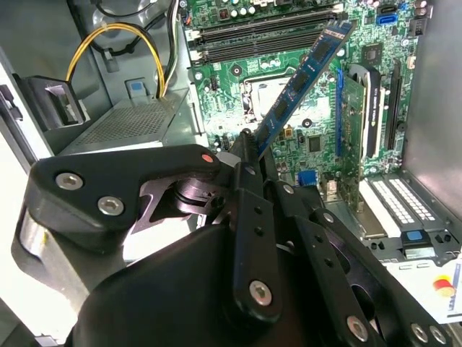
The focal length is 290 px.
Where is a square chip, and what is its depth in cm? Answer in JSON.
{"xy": [371, 57], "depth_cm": 30.7}
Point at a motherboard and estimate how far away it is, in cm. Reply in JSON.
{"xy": [342, 137], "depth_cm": 33.2}
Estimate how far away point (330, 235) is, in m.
0.111
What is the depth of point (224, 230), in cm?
8.8
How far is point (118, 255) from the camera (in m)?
0.073
